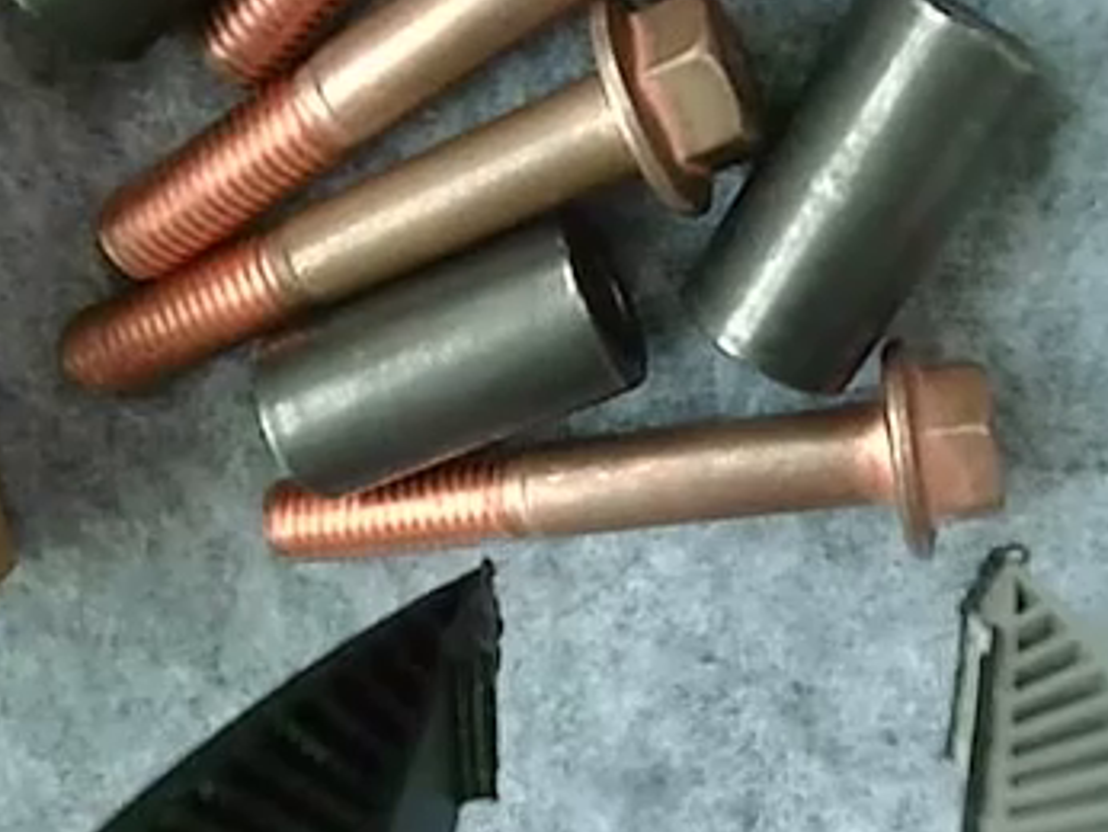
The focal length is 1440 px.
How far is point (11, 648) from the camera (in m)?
0.171
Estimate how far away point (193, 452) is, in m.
0.157
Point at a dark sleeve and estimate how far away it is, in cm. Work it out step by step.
Pixel: (449, 363)
Opposite edges: (263, 436), (623, 292)
Apparent size = sqrt((623 - 263)**2 + (436 - 292)**2) = 388 px
True size ~ 3.7 cm
Depth = focal length * true size / apparent size = 1440 * 3.7 / 388 = 13.7 cm
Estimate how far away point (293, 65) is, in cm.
13.6
